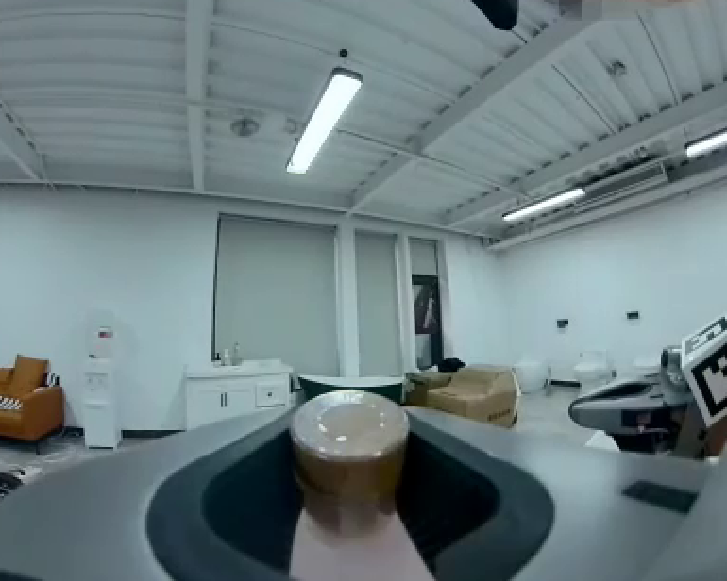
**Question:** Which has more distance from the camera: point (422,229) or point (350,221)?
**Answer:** point (422,229)

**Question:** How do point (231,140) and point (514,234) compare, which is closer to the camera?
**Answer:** point (231,140)

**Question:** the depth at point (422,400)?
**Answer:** 3.26 m

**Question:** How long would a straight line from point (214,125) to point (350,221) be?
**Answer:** 2.18 m

